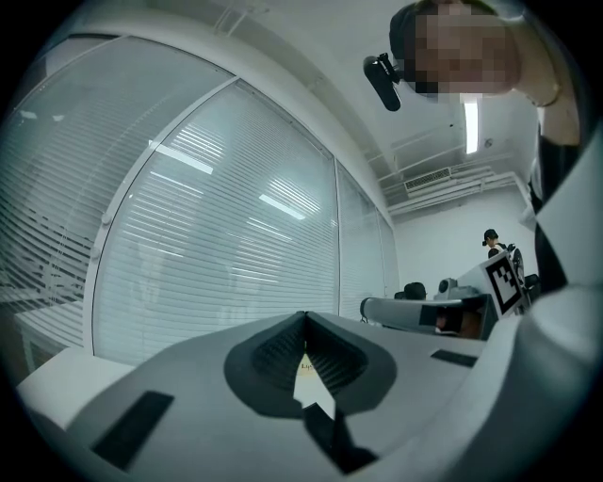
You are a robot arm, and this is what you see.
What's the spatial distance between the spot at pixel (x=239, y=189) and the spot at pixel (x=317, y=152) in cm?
~87.7 cm
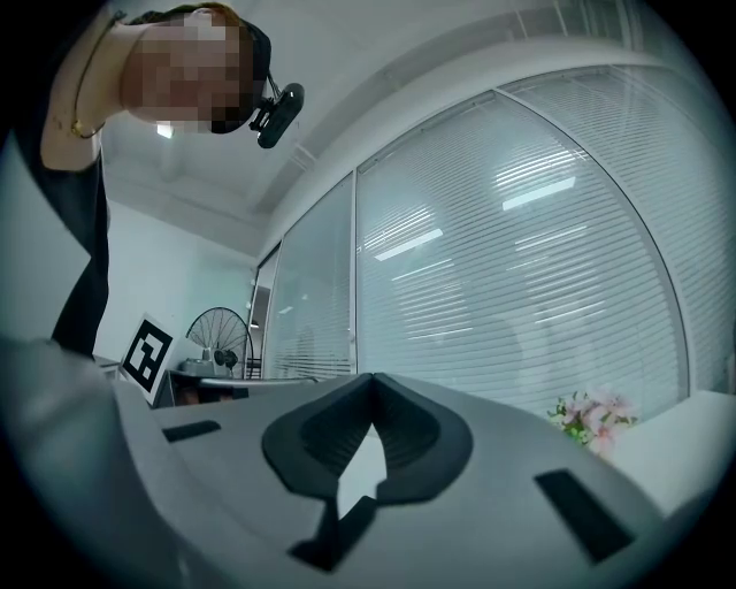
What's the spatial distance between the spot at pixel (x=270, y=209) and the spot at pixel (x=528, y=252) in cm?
~325.9 cm
